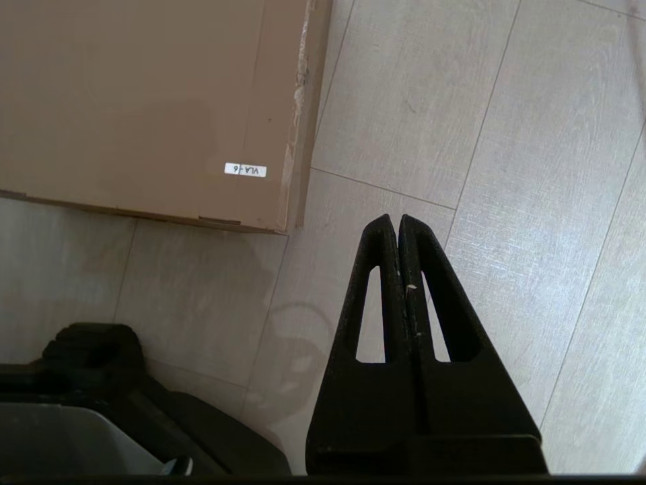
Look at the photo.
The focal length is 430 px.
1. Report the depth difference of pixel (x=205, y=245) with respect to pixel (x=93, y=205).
~17.0 centimeters.
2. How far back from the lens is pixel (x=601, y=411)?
~59.1 centimeters.
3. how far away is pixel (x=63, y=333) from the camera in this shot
~53.9 centimeters.
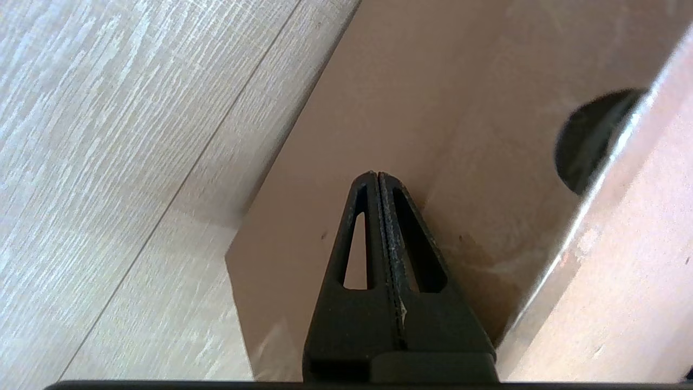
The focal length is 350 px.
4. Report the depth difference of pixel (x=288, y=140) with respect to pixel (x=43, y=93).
~5.6 centimeters.
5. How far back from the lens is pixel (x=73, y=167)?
~19.5 centimeters.
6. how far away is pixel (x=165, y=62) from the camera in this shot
~18.5 centimeters.
